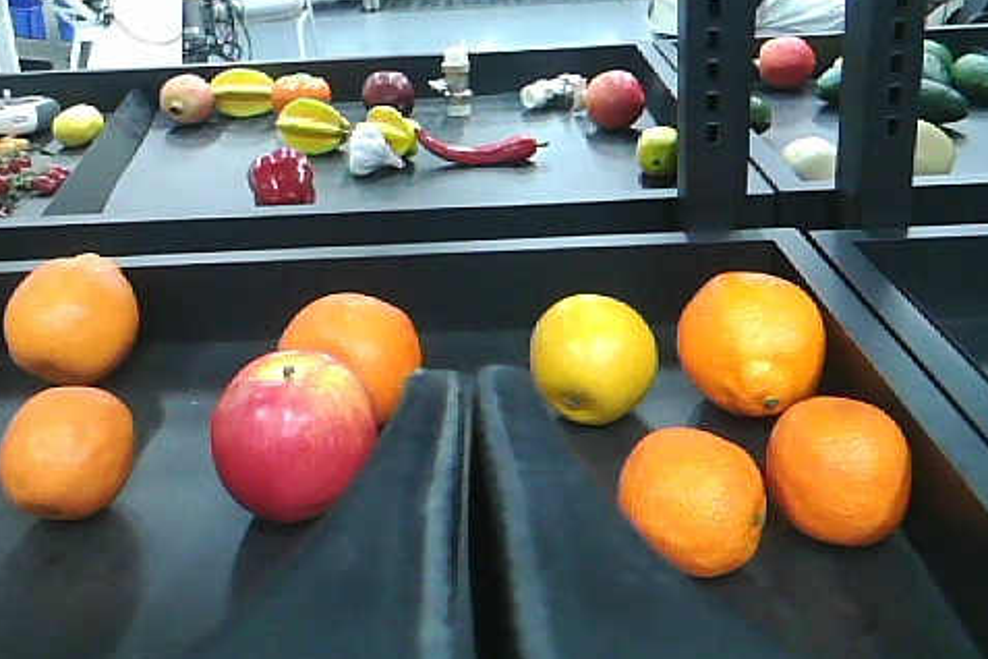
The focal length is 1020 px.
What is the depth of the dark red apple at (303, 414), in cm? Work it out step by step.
Real span: about 9.5 cm
Opposite edges: (240, 504), (340, 364)
Apparent span = sqrt((340 - 240)^2 + (504 - 364)^2) = 172 px
Distance from the camera = focal length * real span / apparent span = 1020 * 9.5 / 172 = 56.3 cm
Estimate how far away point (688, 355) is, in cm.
69.0
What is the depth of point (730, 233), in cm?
83.0
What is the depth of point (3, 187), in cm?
121.8
